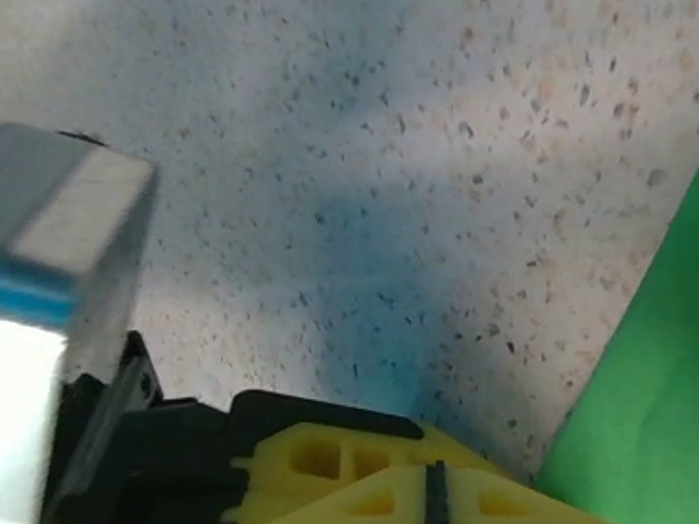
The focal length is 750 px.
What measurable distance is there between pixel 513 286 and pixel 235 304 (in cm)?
13.1

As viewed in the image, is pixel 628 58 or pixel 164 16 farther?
pixel 164 16

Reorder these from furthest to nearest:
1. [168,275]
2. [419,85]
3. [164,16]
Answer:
1. [168,275]
2. [164,16]
3. [419,85]

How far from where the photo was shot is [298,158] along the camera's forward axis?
21.3 centimetres

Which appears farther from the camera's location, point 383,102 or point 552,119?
point 383,102

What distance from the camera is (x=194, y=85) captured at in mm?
263

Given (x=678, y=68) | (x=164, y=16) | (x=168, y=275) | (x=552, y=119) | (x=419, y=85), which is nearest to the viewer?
(x=678, y=68)

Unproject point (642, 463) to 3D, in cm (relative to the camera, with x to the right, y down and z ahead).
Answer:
(5.2, 3.6, 12.9)

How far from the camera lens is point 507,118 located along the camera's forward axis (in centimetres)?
14.5

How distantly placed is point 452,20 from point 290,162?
0.248 feet

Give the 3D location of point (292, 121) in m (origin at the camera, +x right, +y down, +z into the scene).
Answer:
(-0.016, -0.040, 0.213)

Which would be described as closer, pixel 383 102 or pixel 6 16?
pixel 383 102

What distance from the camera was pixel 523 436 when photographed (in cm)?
15.4

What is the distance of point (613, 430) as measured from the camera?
13.4 cm

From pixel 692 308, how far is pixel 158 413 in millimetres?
100

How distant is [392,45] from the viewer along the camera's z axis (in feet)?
0.564

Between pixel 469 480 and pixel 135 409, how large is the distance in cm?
10.2

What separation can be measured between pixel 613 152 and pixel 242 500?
88 mm

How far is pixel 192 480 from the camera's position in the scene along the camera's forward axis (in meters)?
0.137

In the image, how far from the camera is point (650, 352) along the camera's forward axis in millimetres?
125

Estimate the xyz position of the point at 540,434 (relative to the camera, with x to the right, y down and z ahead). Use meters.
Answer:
(0.038, 0.035, 0.150)

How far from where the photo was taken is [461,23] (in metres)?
0.152

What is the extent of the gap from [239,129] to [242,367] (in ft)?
0.262
